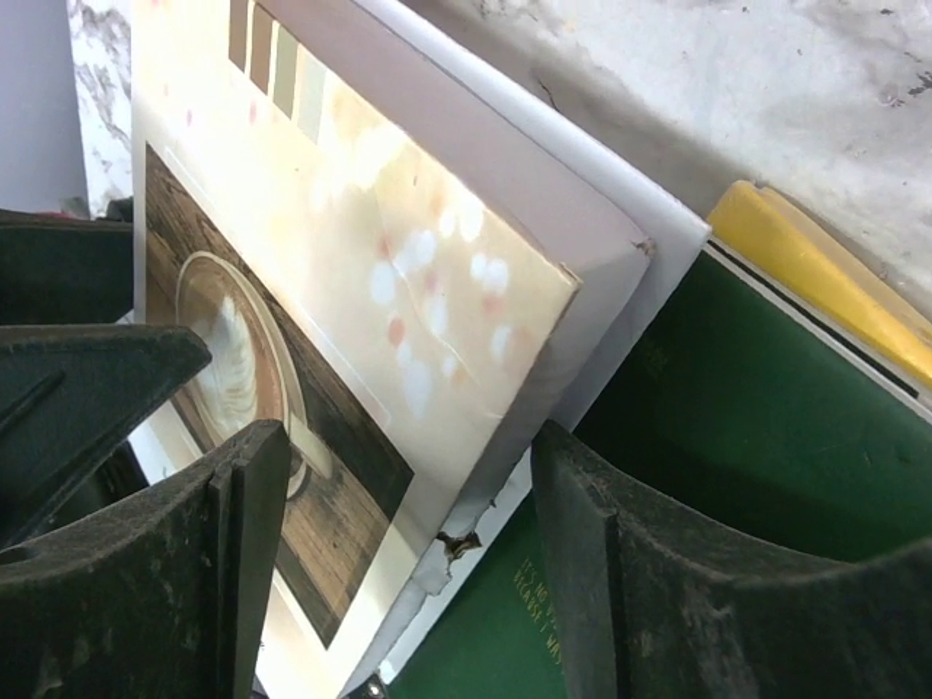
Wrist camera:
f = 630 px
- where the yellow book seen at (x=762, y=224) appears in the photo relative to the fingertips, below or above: above
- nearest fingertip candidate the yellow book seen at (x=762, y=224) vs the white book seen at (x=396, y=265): the white book
